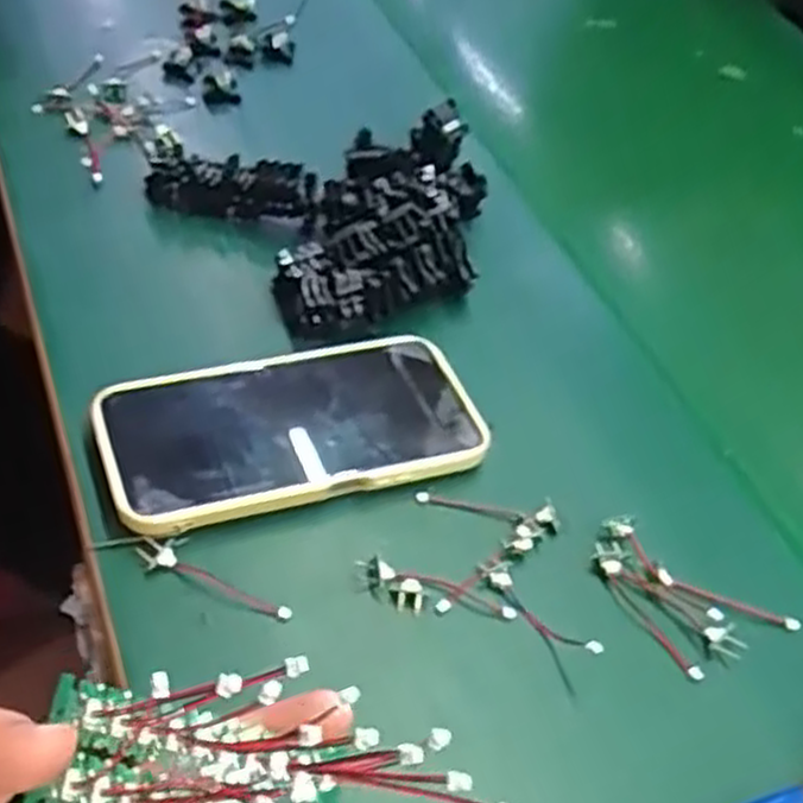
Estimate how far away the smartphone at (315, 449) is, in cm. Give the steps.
Edges: (101, 469), (465, 388)
Real size across the view ≈ 16.9 cm
Size in pixels = sqrt((465 - 101)^2 + (469 - 388)^2) = 373 px
Focal length ≈ 930 px
Depth = focal length * real size / size in pixels = 930 * 16.9 / 373 = 42.1 cm
